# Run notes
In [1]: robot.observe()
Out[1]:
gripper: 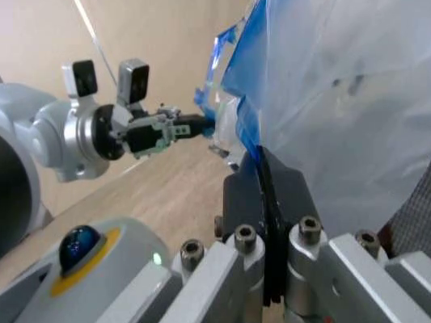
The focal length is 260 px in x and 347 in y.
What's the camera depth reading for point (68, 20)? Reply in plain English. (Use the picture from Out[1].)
Depth: 7.3 feet.
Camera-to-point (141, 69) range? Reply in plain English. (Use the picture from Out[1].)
Close to 1.3 feet.
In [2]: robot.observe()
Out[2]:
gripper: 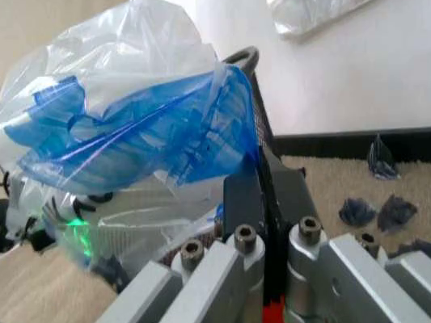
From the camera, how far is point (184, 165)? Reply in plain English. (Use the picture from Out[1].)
The camera is 5.0 feet from point (184, 165).
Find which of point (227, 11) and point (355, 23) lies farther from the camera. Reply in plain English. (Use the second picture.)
That would be point (227, 11).
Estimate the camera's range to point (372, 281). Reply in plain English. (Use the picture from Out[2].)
Somewhere near 0.2 feet.
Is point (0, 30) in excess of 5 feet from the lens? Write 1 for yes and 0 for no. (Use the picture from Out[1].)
1
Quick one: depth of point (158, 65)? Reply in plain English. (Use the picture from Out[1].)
Somewhere near 7.5 feet.
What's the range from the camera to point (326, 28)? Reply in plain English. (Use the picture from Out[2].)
I'd estimate 1.6 feet.
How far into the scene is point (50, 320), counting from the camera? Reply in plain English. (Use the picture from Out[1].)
The camera is 0.8 feet from point (50, 320).
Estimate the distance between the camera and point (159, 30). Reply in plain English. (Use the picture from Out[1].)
Roughly 7.2 feet.
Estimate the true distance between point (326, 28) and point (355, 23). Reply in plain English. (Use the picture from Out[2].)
About 0.2 feet.
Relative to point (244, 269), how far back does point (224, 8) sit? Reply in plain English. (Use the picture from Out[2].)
About 2.0 feet.
